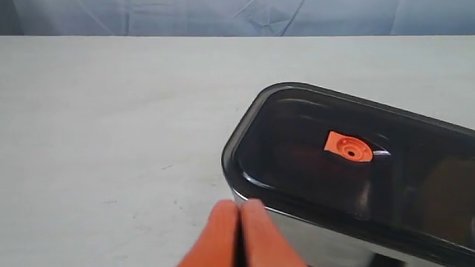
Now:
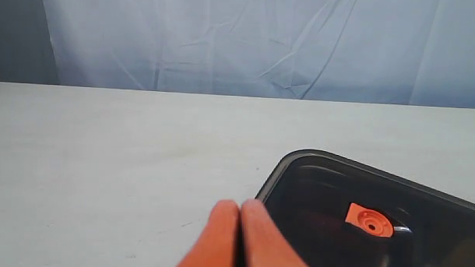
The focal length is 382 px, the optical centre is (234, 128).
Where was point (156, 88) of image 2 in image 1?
[127, 33]
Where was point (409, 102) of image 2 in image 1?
[391, 33]
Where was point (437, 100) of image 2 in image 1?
[418, 30]
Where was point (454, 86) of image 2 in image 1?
[435, 14]
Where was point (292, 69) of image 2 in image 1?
[269, 5]
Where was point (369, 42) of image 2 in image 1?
out of view
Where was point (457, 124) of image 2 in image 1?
[438, 52]
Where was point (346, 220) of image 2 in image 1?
[325, 148]
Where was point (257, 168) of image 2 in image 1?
[235, 107]
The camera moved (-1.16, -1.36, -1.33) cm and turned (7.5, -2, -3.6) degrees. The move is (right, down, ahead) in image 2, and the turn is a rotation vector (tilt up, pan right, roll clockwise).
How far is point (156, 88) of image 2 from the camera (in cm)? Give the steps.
Same point in image 1: (127, 33)
Lens distortion: small
With the camera's turn undone = (127, 33) rotated by (-7.5, 2, 3.6) degrees = (148, 79)
Disparity in y = 79 - 88 = -9 px, too small to triangulate
Depth by eye: about 76.4 cm
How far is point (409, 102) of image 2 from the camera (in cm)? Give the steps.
Same point in image 1: (391, 33)
Lens distortion: small
With the camera's turn undone = (391, 33) rotated by (-7.5, 2, 3.6) degrees = (407, 94)
Disparity in y = 94 - 102 = -8 px, too small to triangulate
Depth by eye: about 77.8 cm
